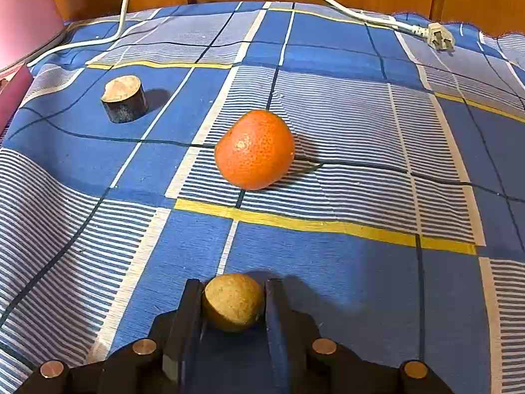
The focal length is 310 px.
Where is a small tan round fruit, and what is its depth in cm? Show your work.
Location: (232, 298)
Edges: (202, 302), (264, 302)
Apparent size = 264 - 202 = 62 px
Physical size ≈ 2.2 cm
Distance from the camera = focal length * physical size / apparent size = 310 * 2.2 / 62 = 11.0 cm
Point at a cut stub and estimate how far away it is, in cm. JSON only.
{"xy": [124, 102], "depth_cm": 20.0}
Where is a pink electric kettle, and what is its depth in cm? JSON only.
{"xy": [10, 14], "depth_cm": 28.4}
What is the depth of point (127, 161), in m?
0.186
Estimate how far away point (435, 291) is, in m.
0.113
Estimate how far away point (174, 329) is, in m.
0.087
